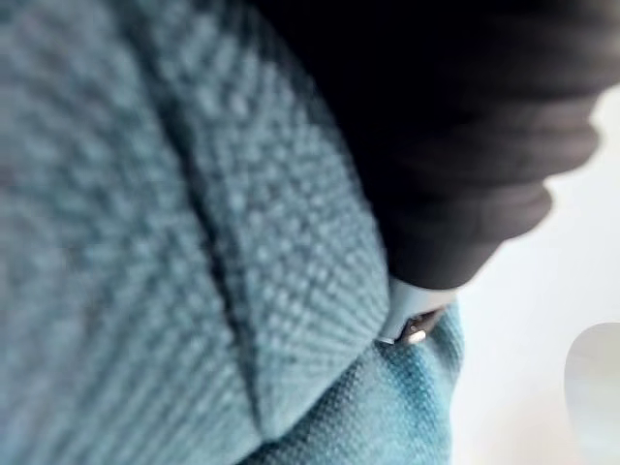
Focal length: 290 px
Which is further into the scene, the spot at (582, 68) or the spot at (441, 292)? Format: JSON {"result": "spot at (441, 292)"}
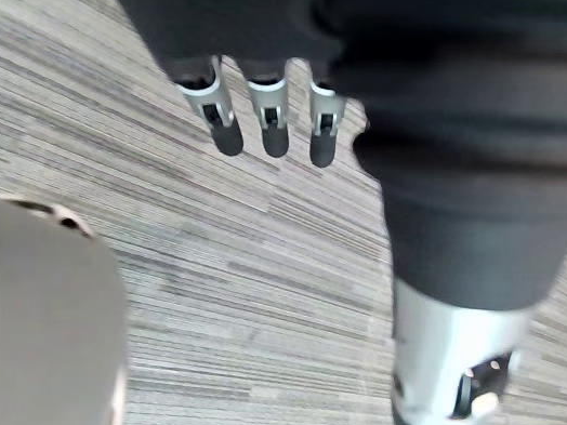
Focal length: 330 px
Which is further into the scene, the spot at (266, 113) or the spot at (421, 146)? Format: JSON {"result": "spot at (266, 113)"}
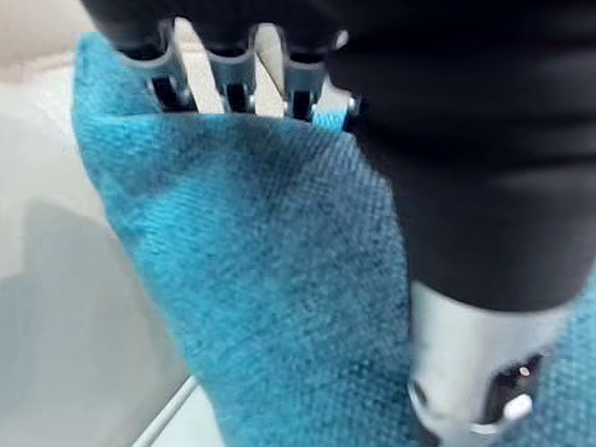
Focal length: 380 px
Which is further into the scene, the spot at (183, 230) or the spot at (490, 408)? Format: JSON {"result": "spot at (183, 230)"}
